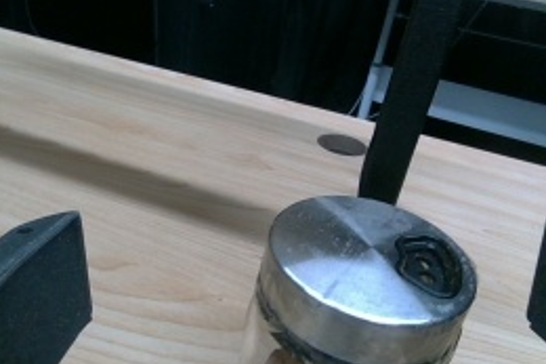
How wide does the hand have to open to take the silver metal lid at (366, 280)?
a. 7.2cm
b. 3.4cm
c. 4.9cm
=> c.
